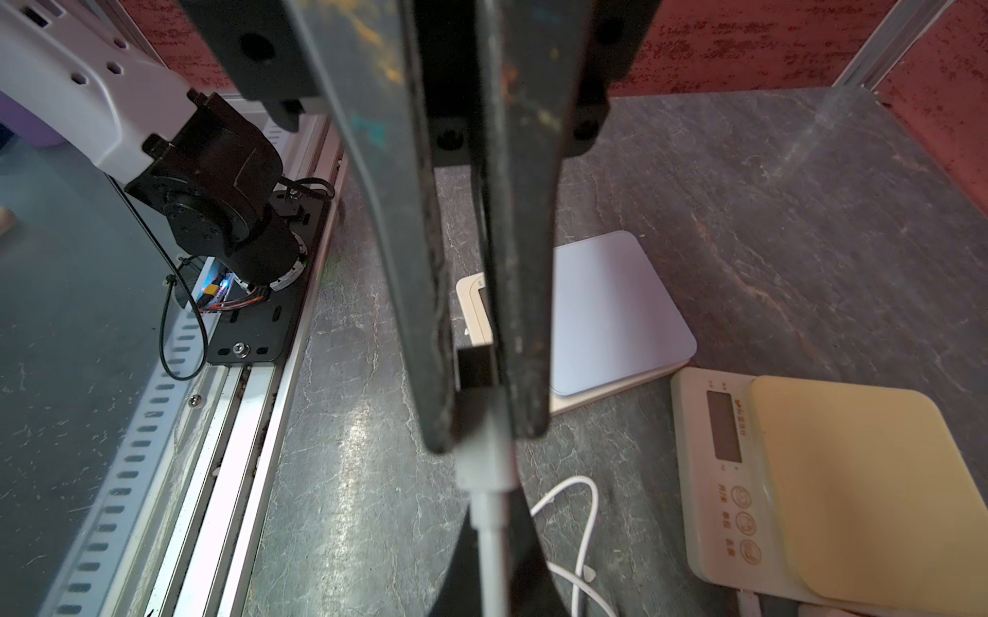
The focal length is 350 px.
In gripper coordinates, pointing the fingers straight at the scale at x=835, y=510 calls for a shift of 8.7 inches right and 4.8 inches down.
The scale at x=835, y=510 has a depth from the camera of 8.7 inches.
